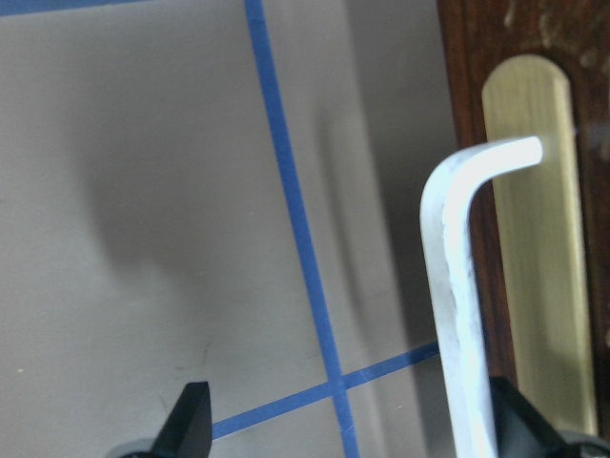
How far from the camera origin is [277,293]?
0.850 ft

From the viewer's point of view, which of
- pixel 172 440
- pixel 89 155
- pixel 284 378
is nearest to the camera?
pixel 172 440

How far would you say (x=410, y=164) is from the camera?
27.5cm

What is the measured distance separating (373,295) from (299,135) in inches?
4.29

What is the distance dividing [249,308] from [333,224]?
0.07 metres

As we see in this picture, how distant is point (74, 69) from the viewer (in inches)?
8.43

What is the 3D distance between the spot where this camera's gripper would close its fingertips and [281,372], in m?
0.11

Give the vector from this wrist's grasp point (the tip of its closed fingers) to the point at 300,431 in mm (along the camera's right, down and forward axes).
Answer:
(-17, 68, 115)

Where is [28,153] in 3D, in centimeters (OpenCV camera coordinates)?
(-13.5, -3.8, 21.3)

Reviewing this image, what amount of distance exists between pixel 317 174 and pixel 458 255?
5.54 inches

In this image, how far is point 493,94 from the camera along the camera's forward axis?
139 millimetres

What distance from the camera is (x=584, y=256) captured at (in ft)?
0.42

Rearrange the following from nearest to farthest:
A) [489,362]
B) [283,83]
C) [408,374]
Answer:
[489,362] < [283,83] < [408,374]

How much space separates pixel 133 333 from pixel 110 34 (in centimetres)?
15.3

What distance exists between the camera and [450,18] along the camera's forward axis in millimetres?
147

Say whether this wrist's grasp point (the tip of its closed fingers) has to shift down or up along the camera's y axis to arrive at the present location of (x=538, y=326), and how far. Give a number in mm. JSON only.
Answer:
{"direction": "up", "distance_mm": 26}

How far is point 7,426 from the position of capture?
22.6 cm

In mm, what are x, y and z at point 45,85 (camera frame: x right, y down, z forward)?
(-126, -70, 211)

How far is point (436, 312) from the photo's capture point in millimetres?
138

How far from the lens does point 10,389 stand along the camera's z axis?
22.4 centimetres

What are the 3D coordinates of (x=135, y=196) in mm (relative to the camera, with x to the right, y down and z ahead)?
(-89, -18, 230)

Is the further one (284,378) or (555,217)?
(284,378)

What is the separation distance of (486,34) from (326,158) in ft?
0.43

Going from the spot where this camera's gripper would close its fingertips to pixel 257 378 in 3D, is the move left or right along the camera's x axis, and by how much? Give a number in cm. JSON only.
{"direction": "left", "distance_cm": 4.2}

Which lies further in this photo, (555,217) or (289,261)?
(289,261)

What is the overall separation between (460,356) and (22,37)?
0.23m

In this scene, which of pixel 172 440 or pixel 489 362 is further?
pixel 489 362
